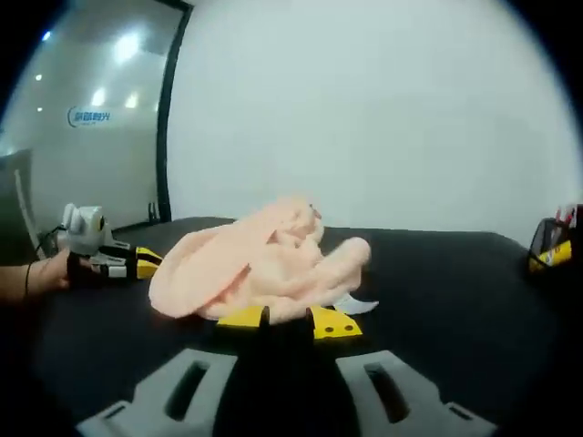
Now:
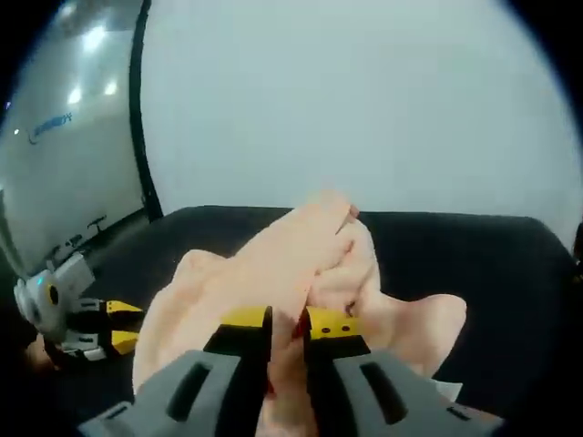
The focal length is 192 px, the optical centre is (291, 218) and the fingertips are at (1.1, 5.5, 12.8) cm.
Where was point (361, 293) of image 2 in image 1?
[304, 240]
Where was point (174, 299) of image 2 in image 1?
[193, 239]
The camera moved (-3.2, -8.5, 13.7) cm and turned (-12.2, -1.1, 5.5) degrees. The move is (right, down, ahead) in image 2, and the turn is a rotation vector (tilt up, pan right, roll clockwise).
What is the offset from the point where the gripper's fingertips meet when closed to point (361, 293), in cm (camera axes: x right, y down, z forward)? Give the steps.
In image 1: (304, 240)
Lens distortion: too large to triangulate
Estimated depth ~ 13.5 cm
Right of the camera ~ 5.4 cm
Down from the camera ~ 5.9 cm
From the fingertips = (right, down, depth) - fingertips = (5.4, 5.9, 13.5) - (1.1, 5.5, 12.8) = (4.3, 0.4, 0.7) cm
Would the fingertips close on that exact spot? maybe
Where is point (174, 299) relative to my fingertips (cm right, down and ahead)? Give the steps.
In image 1: (193, 239)
Lens distortion: too large to triangulate
Estimated depth ~ 13.5 cm
Right of the camera ~ -10.3 cm
Down from the camera ~ 7.1 cm
From the fingertips = (right, down, depth) - fingertips = (-10.3, 7.1, 13.5) - (1.1, 5.5, 12.8) = (-11.4, 1.6, 0.7) cm
Would the fingertips close on that exact spot? no
